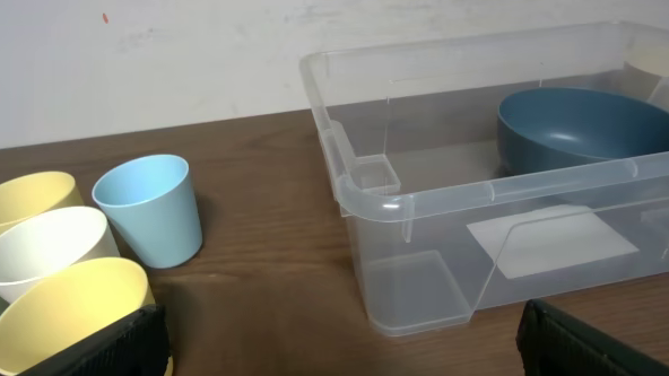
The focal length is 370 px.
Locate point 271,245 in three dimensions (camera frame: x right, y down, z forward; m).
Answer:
(-0.060, 0.056, 0.353)

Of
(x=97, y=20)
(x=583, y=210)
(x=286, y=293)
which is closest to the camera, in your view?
(x=583, y=210)

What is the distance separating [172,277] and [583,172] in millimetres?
323

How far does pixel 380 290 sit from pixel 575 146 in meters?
0.33

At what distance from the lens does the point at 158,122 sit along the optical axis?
58.2cm

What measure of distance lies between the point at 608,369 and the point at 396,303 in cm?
18.5

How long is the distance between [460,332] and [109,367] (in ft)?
0.81

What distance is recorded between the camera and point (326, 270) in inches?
12.74

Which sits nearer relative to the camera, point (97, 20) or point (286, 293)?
point (286, 293)

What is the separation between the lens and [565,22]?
59.4 cm

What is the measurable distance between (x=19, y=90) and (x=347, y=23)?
0.48m

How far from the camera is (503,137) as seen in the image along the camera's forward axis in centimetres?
38.0

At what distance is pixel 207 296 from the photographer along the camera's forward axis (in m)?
0.31

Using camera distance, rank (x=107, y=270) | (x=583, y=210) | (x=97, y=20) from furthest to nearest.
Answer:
(x=97, y=20) → (x=107, y=270) → (x=583, y=210)

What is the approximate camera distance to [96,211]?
0.27 meters

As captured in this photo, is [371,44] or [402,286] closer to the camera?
[402,286]

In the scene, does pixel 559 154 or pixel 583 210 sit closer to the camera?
pixel 583 210

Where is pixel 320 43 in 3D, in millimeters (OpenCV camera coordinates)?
(-21, -218, 554)

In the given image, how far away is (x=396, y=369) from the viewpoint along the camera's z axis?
0.25 m

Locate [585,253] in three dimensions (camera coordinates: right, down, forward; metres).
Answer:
(0.170, 0.045, 0.246)

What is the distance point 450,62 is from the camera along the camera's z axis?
0.41 metres

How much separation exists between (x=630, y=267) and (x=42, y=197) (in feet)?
1.60

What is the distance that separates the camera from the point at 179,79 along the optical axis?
0.55 metres
